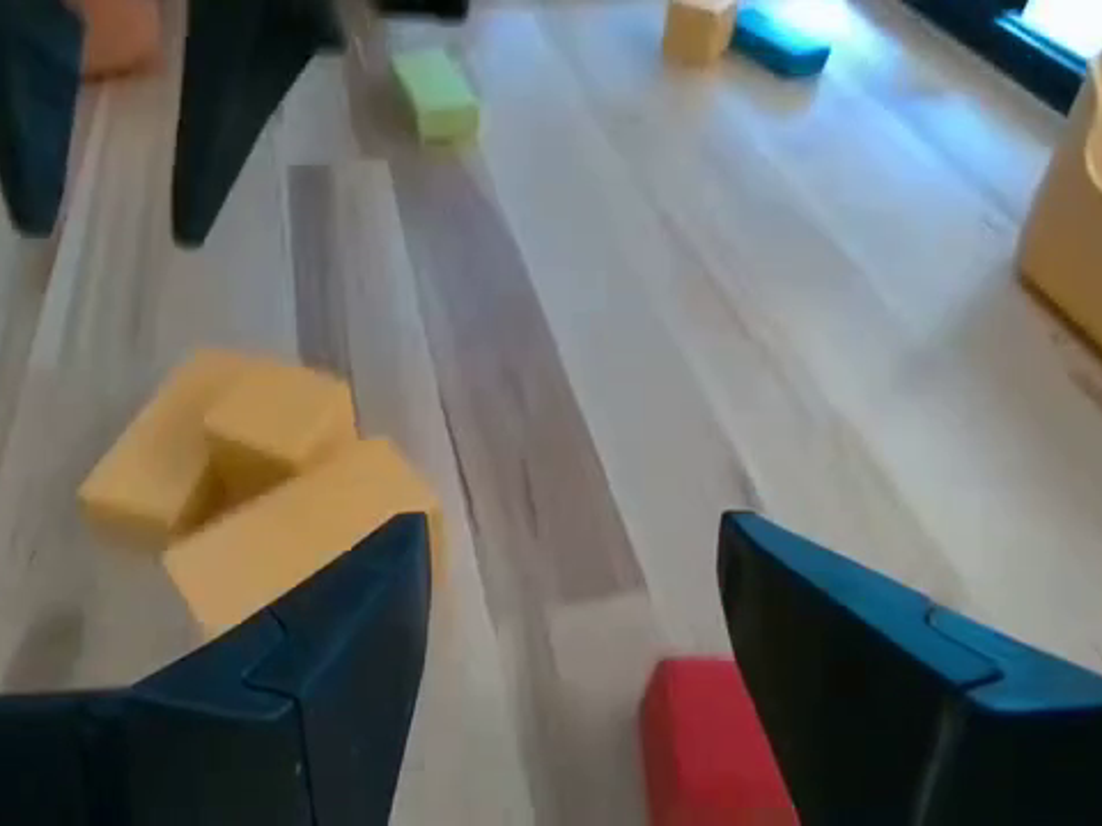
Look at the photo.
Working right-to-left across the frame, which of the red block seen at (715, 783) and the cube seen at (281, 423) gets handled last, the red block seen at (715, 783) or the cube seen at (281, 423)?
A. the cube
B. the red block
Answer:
A. the cube
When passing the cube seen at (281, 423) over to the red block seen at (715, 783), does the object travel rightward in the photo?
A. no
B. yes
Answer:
B. yes
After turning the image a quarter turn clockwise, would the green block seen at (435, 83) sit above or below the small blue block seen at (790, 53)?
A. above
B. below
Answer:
A. above
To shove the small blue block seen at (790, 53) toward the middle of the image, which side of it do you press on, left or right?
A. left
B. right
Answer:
B. right
